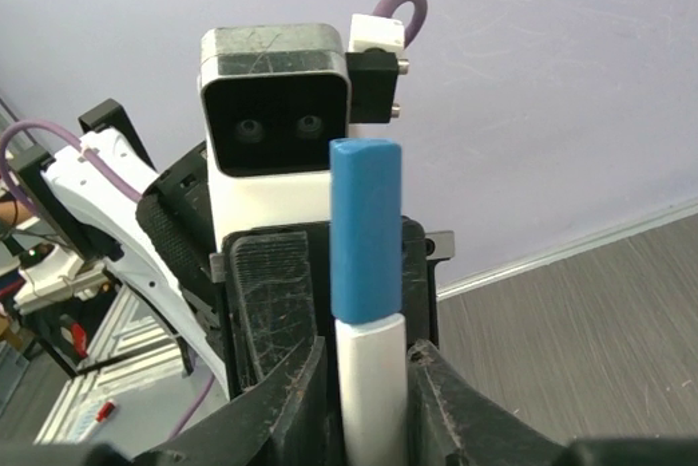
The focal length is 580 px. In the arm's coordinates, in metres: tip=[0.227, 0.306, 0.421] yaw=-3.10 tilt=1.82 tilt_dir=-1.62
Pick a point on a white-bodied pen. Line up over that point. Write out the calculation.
White-bodied pen: pixel (363, 158)
Where the gripper would land: below the image
Error right in the image ~ 0.022 m
Error up in the image ~ -0.020 m, ignoring height (the point only appears above the landing spot because of the viewpoint)
Image right, in the arm's axes = (cos(yaw), sin(yaw)) = (cos(-3.10), sin(-3.10)) = (-0.999, -0.042)
Image up, in the arm's axes = (-sin(yaw), cos(yaw)) = (0.042, -0.999)
Move = error right * image right + error up * image up = 0.022 * (-0.999, -0.042) + (-0.020) * (0.042, -0.999) = (-0.023, 0.019) m
New position = tip + move = (0.227, 0.306) + (-0.023, 0.019) = (0.204, 0.325) m
Length of the move = sqrt((-0.023)**2 + 0.019**2) = 0.030 m
Lined up before moving (within 0.02 m)? 0.030 >= 0.02, so no
